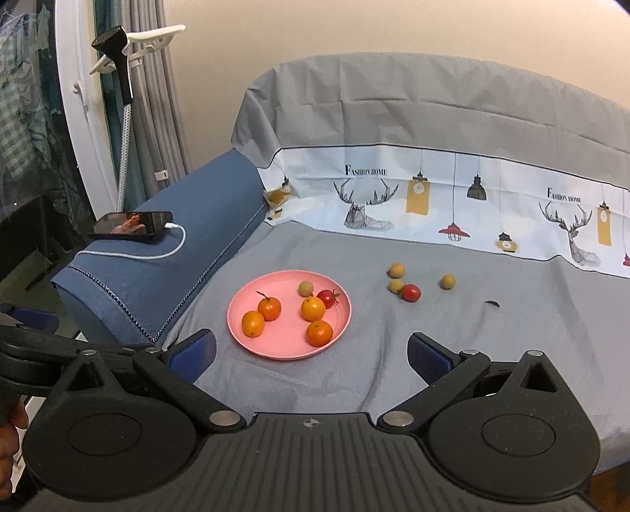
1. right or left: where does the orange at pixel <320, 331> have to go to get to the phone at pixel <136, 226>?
left
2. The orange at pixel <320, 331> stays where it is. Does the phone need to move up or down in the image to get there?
down
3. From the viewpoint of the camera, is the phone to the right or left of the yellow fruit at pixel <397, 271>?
left
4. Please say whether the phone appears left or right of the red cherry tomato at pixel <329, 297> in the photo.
left
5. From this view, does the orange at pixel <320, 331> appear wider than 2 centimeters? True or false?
true
